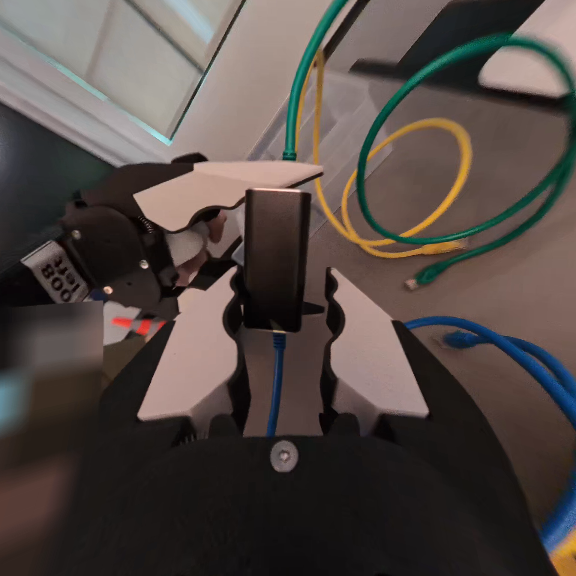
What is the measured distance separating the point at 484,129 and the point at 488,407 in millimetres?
287

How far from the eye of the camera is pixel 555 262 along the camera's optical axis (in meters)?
0.192

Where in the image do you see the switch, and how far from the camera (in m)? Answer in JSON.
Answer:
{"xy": [275, 258], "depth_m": 0.103}

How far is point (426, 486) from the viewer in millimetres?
46

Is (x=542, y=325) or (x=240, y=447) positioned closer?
(x=240, y=447)

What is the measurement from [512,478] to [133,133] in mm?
3106

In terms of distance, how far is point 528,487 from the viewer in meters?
0.166

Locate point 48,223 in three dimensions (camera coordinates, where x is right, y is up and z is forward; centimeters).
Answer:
(-127.3, 34.1, 128.6)

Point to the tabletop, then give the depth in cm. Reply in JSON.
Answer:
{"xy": [467, 299], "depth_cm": 22.7}

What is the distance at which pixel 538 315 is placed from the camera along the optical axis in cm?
19.0

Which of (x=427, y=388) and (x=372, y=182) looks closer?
(x=427, y=388)

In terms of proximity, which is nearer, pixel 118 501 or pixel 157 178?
pixel 118 501

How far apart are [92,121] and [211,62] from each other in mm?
1169

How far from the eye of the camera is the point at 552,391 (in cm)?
11.1

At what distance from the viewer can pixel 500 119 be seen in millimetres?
258

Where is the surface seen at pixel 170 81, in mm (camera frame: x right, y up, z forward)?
(-1052, 1855, 2170)

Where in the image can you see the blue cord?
[277,383]

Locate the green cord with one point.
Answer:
(461, 230)

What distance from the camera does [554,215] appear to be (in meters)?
0.202

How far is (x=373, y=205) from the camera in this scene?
1.125ft

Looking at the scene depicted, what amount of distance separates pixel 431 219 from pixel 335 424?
0.245 m
